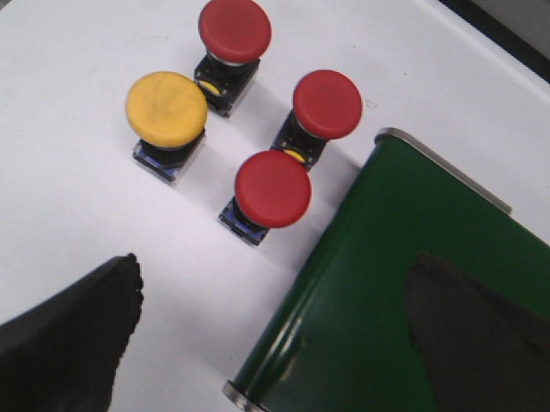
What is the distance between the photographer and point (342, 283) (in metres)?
0.205

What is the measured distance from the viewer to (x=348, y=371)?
196 mm

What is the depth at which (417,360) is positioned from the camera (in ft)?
0.669

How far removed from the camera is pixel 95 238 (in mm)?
252

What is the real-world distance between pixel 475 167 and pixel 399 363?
6.96 inches

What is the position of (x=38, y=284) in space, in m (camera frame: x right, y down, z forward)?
(-0.134, 0.055, 0.240)

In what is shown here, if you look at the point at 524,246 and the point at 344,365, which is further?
the point at 524,246

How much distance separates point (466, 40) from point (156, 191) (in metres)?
0.270

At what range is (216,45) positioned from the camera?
21.6 centimetres

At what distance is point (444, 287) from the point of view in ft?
0.305

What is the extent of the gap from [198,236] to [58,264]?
80 mm

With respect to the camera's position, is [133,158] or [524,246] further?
[133,158]

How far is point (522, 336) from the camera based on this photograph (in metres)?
0.070

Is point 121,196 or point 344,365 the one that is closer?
point 344,365

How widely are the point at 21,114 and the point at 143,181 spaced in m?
0.084

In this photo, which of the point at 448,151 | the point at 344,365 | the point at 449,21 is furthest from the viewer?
the point at 449,21

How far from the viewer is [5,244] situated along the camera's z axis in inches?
9.52

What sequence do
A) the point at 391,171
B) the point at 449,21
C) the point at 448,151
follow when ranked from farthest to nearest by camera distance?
1. the point at 449,21
2. the point at 448,151
3. the point at 391,171

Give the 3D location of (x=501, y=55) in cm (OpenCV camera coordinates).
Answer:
(18.4, -10.8, 34.7)

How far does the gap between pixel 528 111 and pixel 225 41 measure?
0.850 ft

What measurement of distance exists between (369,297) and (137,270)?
13.1 centimetres

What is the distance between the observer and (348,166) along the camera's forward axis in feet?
0.972

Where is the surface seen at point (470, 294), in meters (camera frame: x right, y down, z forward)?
(0.039, 0.022, 0.085)
